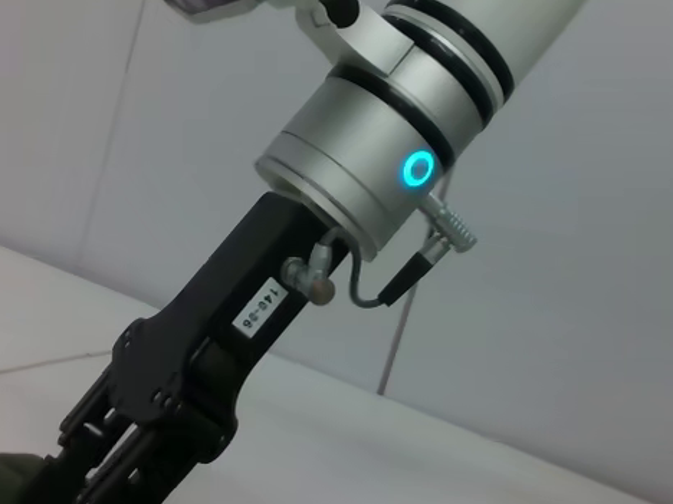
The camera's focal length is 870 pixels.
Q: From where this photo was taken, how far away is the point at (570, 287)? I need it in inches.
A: The camera is 32.3 inches from the point at (570, 287).
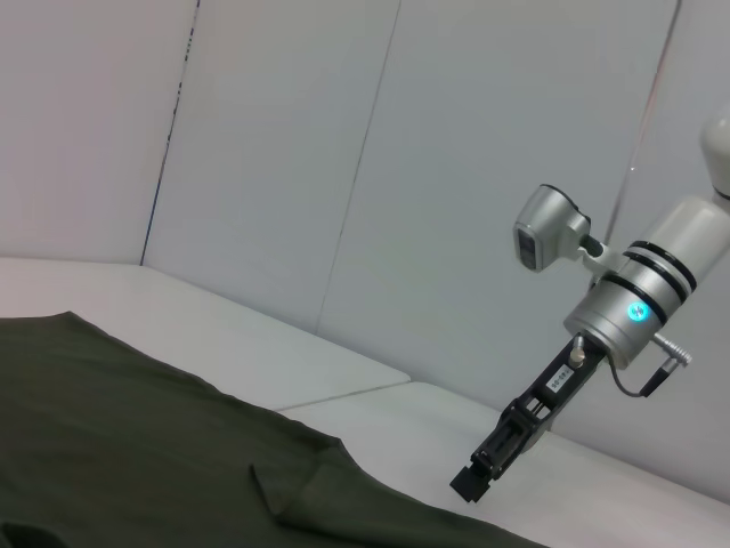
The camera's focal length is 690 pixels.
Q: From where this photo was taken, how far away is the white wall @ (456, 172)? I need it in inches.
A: The camera is 37.9 inches from the white wall @ (456, 172).
